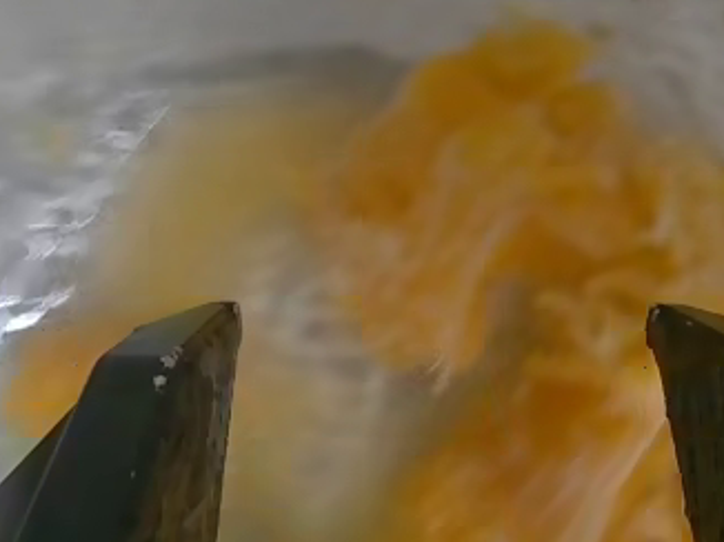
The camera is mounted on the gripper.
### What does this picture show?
A blurry close-up of soft, orange material on a pale, shiny surface, with two dark gripper fingers at the bottom.

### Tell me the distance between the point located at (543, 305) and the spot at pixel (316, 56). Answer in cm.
5.7

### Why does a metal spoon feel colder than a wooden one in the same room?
Metal conducts heat away from your hand faster than wood does.

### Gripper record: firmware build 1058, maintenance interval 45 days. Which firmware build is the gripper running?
Build 1058

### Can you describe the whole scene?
Two dark, worn gripper fingers reach in from the bottom left and bottom right. Beyond them is a blurry, folded-looking orange mass, mostly on the right, with paler yellow areas on the left. The surroundings are grey, with a crinkled, shiny patch at the left edge.

